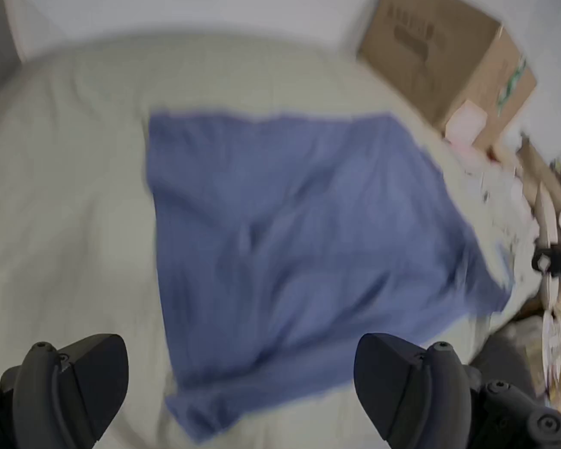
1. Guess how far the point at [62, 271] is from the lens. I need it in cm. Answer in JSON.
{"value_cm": 19.9}
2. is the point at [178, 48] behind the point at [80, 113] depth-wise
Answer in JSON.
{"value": true}
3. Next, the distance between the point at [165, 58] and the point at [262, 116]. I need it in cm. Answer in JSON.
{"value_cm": 35.9}
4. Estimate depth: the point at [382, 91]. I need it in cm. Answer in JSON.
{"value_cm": 77.6}
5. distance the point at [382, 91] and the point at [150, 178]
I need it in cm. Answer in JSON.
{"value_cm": 85.0}
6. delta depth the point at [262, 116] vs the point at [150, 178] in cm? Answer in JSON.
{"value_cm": 14.8}
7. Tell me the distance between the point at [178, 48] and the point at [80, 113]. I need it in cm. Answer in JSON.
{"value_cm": 39.4}
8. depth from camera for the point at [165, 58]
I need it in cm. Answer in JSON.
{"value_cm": 50.4}
